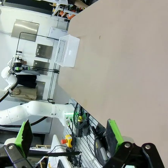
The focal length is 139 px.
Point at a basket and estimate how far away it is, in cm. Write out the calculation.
Position in the image: (68, 51)
Edges: (64, 66), (70, 35)
Apparent size = √((70 − 64)² + (66 − 35)²) = 32 px
True size ≈ 19.8 cm
Depth = focal length × true size / apparent size = 139 × 19.8 / 32 = 86.0 cm
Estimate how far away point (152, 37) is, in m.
0.33
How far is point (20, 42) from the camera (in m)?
3.81
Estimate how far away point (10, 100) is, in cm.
386.4
